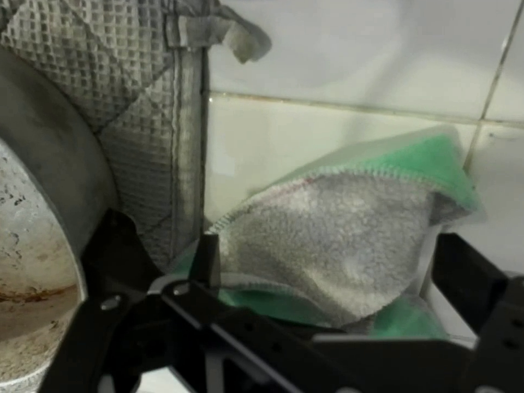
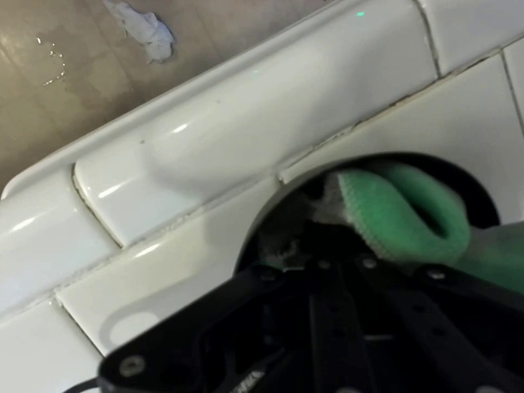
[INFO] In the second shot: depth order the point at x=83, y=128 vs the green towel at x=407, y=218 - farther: The point at x=83, y=128.
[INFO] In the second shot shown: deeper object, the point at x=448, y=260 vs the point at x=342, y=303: The point at x=448, y=260.
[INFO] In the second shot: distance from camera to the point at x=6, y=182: 105.0 cm.
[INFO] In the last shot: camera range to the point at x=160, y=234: 17.3 cm.
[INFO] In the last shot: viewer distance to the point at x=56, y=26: 98.4 cm.
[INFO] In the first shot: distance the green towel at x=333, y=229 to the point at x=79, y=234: 9.3 cm.
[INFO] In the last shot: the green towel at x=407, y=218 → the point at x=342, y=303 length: 5.3 cm.
